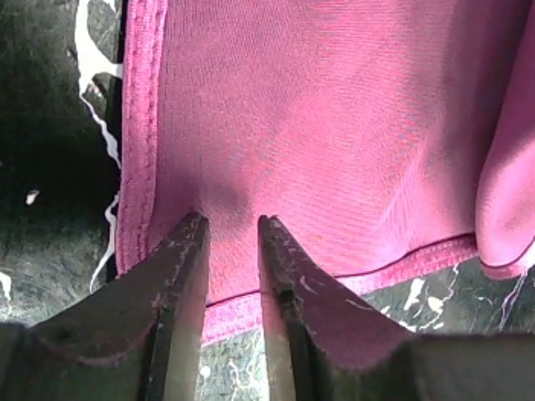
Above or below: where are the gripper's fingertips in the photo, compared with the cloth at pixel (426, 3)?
Below.
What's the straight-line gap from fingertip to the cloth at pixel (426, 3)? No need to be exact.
8 cm.
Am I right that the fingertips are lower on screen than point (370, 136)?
Yes.
